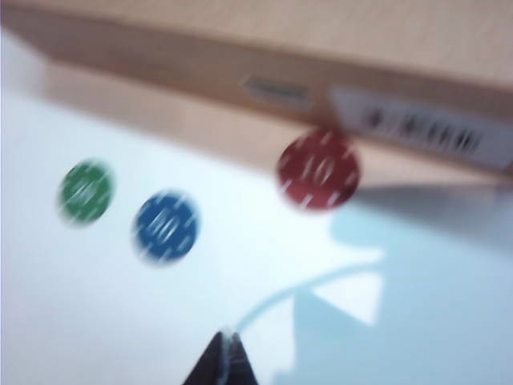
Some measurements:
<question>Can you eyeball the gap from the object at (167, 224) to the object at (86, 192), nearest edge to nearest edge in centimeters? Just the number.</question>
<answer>2.3</answer>
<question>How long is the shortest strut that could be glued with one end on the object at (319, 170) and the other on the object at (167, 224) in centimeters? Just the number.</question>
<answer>4.7</answer>
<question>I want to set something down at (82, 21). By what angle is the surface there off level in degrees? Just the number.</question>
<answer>88</answer>
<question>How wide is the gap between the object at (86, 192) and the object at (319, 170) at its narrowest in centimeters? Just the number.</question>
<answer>9.9</answer>
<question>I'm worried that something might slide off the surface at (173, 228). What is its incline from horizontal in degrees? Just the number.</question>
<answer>2</answer>
